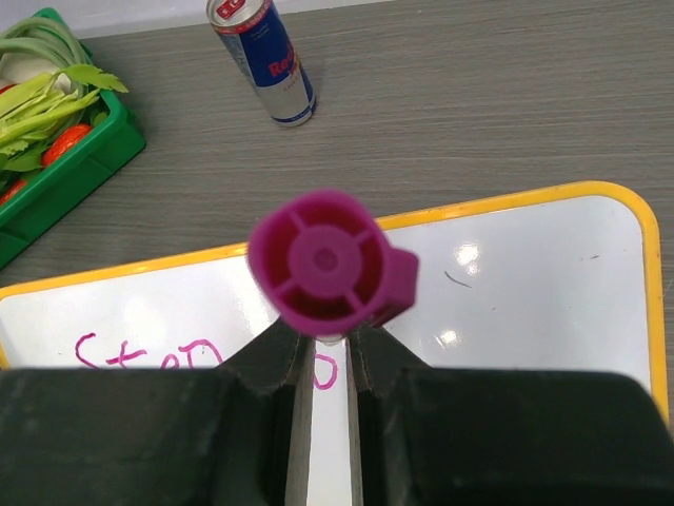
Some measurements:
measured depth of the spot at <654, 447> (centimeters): 3
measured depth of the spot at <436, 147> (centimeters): 38
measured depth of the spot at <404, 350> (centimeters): 9
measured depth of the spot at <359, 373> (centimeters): 8
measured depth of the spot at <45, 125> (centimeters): 43
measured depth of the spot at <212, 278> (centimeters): 21
